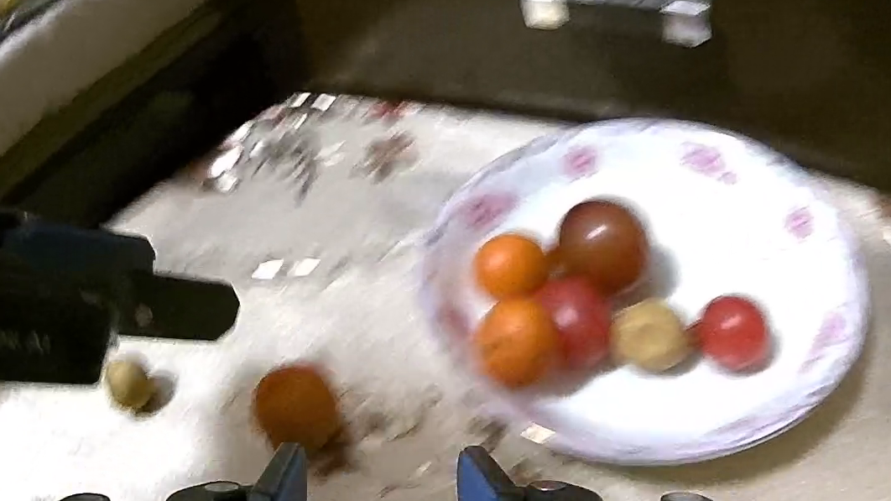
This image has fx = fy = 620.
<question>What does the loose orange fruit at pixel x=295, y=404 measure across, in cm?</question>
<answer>I'd put it at 3.3 cm.</answer>
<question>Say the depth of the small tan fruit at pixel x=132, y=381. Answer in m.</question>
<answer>The depth is 0.265 m.</answer>
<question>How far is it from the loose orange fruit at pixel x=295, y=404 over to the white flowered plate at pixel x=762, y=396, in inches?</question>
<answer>Just about 6.7 in.</answer>
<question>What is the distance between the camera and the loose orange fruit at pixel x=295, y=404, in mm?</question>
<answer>Its depth is about 229 mm.</answer>
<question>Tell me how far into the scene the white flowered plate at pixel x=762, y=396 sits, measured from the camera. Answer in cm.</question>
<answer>Looks like 18.8 cm.</answer>
